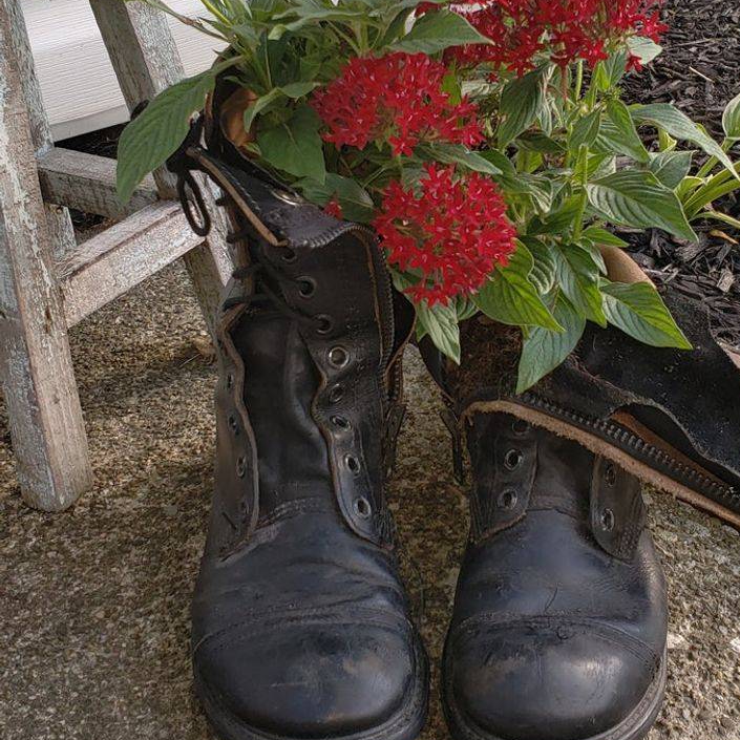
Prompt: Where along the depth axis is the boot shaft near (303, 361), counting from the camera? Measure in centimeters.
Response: Roughly 85.4 centimeters.

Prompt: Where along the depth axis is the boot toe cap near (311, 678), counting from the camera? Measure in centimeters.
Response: Roughly 78.0 centimeters.

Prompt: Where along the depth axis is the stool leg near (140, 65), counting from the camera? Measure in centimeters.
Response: Roughly 104.5 centimeters.

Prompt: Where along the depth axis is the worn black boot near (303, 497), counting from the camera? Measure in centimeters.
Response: Roughly 84.9 centimeters.

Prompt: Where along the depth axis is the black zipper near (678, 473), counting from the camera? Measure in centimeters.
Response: Roughly 87.0 centimeters.

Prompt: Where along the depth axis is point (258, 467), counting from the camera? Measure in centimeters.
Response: Roughly 85.4 centimeters.

